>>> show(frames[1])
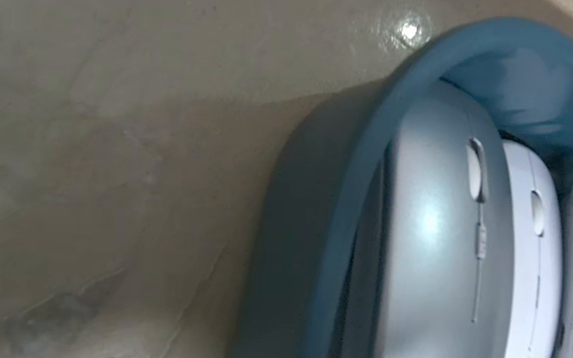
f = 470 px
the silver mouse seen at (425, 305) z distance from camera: 106 mm
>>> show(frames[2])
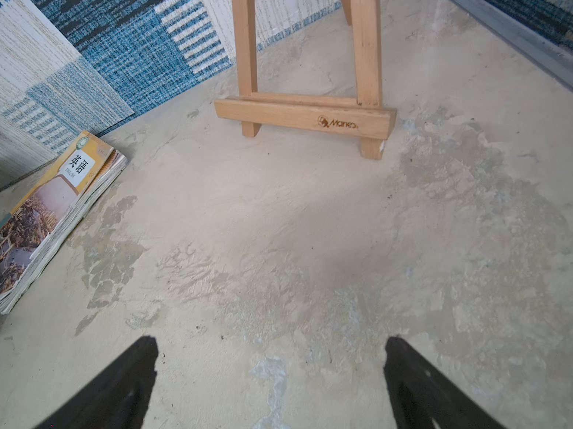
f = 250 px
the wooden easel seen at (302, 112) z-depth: 235 mm
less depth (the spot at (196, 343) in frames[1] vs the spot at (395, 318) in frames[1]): the spot at (395, 318) in frames[1]
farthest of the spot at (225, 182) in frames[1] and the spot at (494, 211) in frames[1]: the spot at (225, 182) in frames[1]
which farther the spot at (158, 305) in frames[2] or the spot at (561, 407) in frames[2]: the spot at (158, 305) in frames[2]
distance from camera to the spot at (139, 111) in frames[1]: 130 mm
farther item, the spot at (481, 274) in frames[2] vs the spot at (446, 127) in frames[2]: the spot at (446, 127) in frames[2]
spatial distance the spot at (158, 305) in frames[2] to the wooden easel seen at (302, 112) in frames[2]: 238 mm
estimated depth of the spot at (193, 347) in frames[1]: 141 mm
